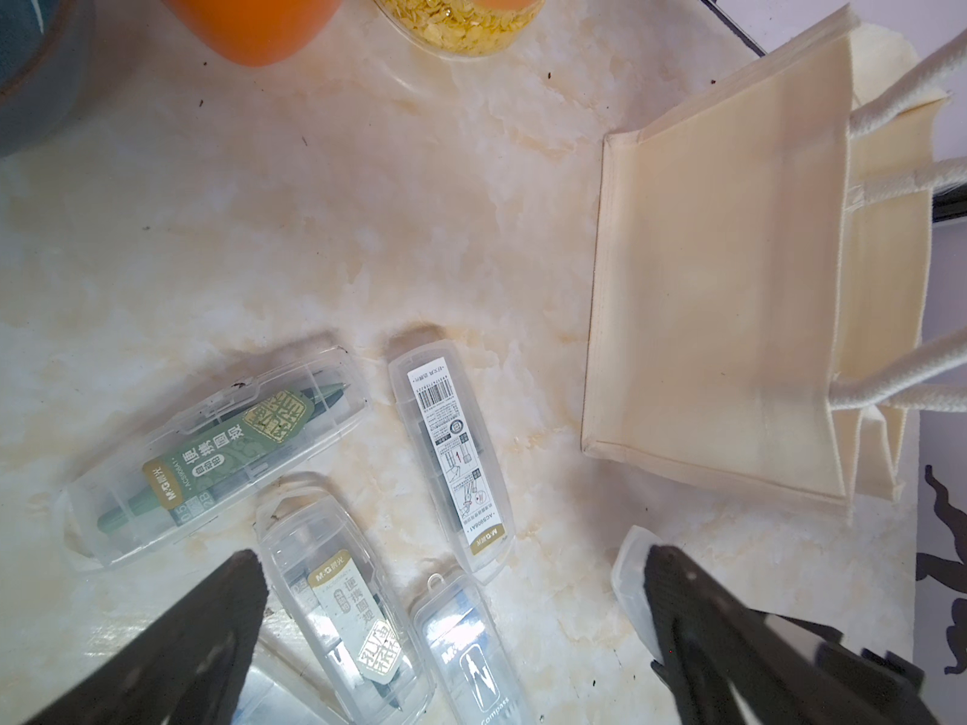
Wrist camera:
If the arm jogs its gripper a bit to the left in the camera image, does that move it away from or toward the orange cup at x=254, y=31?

toward

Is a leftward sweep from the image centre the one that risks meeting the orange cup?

yes

